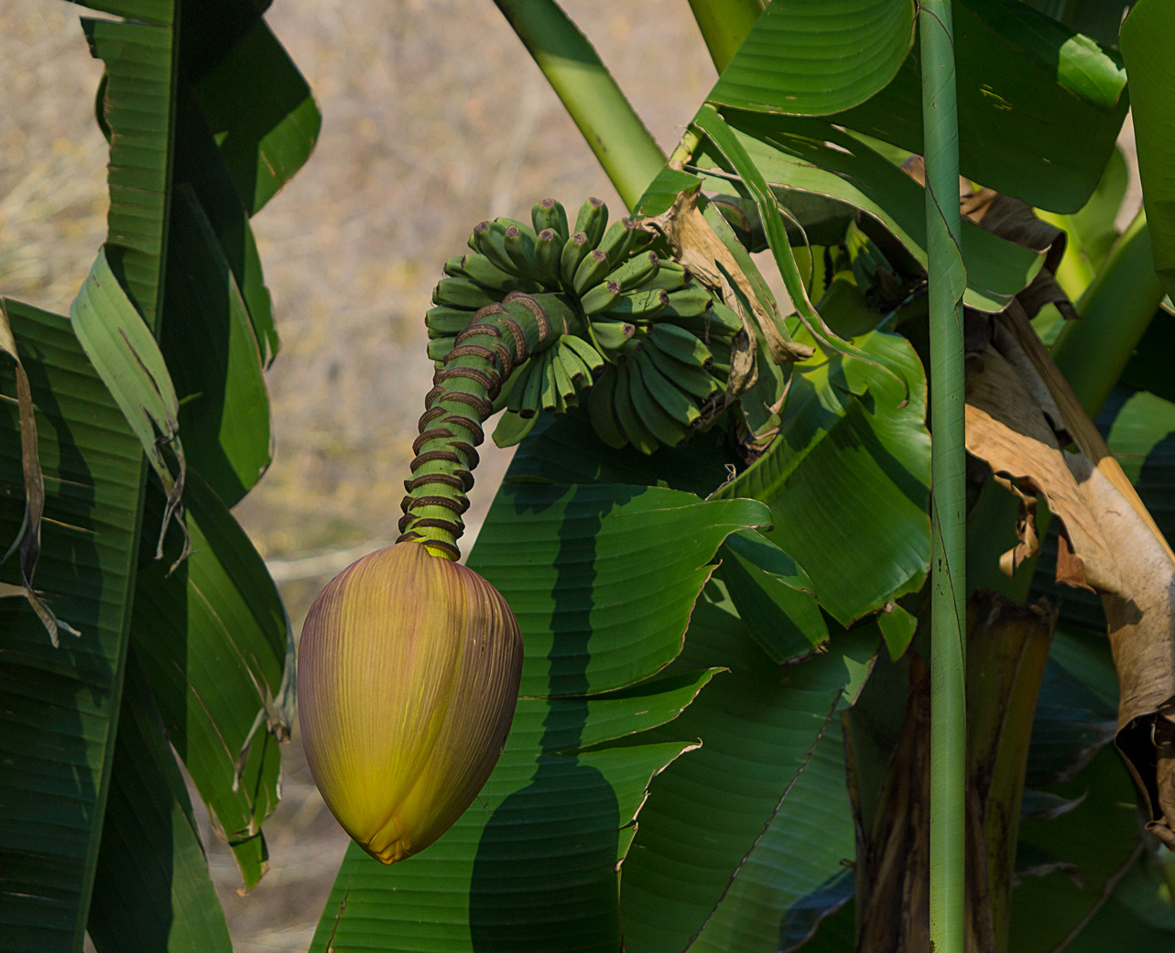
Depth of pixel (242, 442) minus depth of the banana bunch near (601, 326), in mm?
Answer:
about 382 mm
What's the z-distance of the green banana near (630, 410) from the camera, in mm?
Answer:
about 1107 mm
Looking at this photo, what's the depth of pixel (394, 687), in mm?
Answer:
about 749 mm
